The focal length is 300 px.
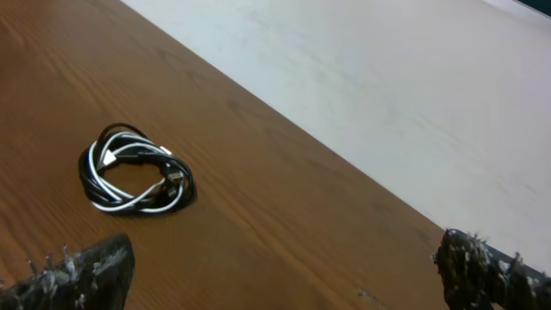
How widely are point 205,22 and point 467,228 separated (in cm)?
68.5

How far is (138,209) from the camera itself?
29.0cm

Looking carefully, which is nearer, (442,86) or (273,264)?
(273,264)

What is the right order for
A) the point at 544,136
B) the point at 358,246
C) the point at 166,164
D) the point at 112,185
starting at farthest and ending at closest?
the point at 544,136 → the point at 358,246 → the point at 166,164 → the point at 112,185

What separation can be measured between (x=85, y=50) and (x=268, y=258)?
451mm

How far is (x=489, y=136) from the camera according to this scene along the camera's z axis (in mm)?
506

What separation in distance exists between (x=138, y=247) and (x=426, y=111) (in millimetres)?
500

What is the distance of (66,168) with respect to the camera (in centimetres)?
30.1

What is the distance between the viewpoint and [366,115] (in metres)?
0.583

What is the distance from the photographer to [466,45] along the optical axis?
0.487m

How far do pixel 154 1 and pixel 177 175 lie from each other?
0.586m

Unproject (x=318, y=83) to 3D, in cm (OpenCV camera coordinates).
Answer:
(8.6, -14.2, 60.7)

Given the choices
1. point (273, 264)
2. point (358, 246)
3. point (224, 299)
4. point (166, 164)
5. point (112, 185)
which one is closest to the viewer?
point (224, 299)

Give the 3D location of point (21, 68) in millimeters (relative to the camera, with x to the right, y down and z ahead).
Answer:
(-326, -110, 390)

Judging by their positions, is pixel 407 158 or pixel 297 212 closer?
pixel 297 212

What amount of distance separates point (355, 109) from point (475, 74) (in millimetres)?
203

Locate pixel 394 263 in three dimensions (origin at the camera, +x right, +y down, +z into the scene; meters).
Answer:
(0.164, 0.149, 0.413)

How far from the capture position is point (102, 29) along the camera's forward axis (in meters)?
0.590

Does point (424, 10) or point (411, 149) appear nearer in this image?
point (424, 10)

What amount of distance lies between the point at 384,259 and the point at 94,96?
451 millimetres

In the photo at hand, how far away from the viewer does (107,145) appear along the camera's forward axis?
12.67 inches

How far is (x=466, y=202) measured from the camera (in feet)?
1.795

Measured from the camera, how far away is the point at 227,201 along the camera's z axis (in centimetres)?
36.5
